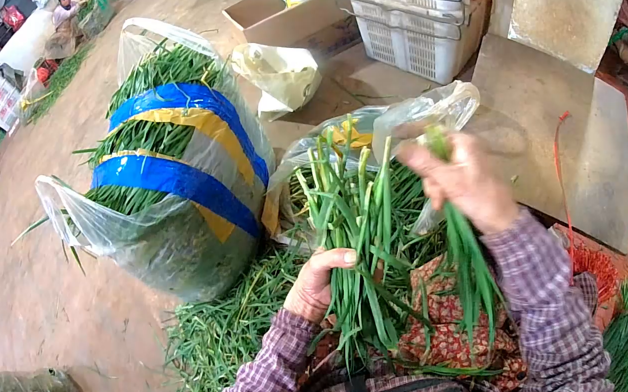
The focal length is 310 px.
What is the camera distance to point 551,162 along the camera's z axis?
17.52 inches

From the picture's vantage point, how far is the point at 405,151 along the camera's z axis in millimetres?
258

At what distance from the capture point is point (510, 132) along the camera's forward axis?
490 millimetres

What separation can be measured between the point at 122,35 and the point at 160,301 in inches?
33.78

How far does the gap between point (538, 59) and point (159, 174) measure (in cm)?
85.9

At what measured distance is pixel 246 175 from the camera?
2.322 feet

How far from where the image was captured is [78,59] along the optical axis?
2455 millimetres

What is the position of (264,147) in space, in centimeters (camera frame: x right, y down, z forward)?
(-13.6, -13.3, 83.7)

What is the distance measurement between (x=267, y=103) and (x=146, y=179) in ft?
2.282

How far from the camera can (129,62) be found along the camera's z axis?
0.604m

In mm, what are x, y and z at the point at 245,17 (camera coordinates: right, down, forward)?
(-291, -753, 1120)

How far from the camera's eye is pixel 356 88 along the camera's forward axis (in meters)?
1.123

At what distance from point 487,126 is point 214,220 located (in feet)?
1.862

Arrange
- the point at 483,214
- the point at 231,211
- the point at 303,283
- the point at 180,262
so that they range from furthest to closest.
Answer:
the point at 231,211
the point at 180,262
the point at 303,283
the point at 483,214

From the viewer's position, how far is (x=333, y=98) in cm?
112.3

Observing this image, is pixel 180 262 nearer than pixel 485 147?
No

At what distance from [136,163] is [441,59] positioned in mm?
970

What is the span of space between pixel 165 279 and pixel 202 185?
25.9cm

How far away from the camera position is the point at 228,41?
1.597 m

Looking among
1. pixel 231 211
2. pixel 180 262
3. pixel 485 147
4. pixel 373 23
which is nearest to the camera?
pixel 485 147

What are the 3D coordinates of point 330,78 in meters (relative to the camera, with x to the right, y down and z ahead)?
(0.066, -0.478, 1.190)

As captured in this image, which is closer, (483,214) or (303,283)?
(483,214)
